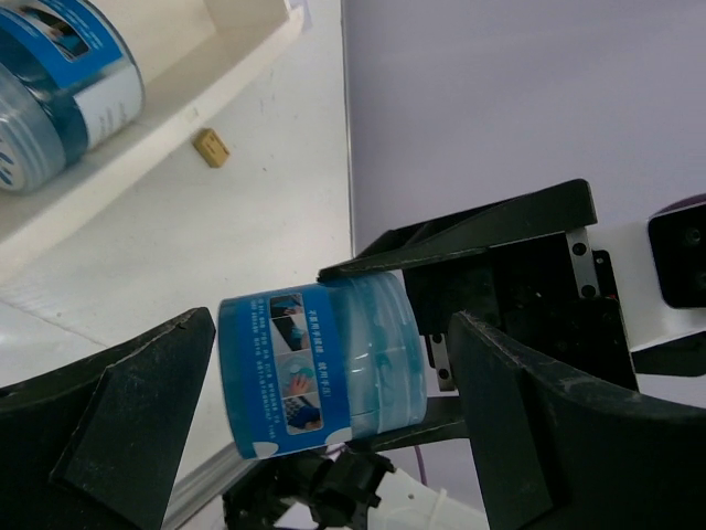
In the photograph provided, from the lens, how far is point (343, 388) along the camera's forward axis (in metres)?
0.153

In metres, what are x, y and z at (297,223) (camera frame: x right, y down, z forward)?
(-0.061, -0.059, 0.562)

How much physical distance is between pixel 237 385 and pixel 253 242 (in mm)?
357

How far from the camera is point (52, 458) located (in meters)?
0.070

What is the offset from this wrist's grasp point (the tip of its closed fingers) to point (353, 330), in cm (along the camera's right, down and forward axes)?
(0.9, 0.6, 1.1)

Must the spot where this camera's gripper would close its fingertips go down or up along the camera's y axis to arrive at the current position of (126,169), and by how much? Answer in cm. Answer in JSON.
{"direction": "up", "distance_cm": 6.3}

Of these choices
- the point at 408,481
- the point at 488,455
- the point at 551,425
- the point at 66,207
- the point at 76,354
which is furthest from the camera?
the point at 408,481

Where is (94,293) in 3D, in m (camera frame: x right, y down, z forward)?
(-0.197, 0.019, 0.338)

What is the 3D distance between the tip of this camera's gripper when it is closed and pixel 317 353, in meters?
0.014

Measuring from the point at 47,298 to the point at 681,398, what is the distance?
64.1cm

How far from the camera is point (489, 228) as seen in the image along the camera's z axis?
189mm

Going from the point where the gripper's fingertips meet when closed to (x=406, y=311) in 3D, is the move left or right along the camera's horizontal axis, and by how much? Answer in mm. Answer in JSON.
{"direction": "right", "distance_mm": 29}

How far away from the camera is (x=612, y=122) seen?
1.792 ft

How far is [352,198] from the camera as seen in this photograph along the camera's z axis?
0.709 metres

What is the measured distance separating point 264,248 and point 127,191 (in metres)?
0.181

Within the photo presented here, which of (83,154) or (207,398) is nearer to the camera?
(83,154)

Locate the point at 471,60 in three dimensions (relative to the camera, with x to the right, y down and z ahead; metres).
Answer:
(0.179, -0.294, 0.605)

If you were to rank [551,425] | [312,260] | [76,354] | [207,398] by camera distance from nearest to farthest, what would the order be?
[551,425] → [76,354] → [207,398] → [312,260]

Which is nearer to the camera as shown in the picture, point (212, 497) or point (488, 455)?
point (488, 455)

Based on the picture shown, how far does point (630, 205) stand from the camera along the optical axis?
0.558 metres

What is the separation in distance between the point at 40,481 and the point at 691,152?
0.669m

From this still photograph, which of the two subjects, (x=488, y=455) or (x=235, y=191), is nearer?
(x=488, y=455)

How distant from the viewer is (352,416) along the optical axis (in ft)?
0.516

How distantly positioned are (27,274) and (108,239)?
0.209 feet

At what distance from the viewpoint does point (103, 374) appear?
0.087 meters

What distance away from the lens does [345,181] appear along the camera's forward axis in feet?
2.164

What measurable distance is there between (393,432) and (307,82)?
495 mm
